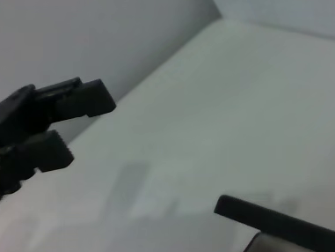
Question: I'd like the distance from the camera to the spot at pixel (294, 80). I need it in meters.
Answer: 0.614 meters

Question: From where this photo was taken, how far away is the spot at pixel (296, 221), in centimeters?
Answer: 35.7 centimeters

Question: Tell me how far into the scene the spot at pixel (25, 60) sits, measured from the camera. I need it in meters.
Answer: 0.698 meters

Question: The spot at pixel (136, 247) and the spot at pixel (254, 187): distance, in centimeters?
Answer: 13.2 centimeters

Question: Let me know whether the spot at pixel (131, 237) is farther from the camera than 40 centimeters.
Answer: yep

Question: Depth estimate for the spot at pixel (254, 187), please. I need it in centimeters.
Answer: 51.3 centimeters

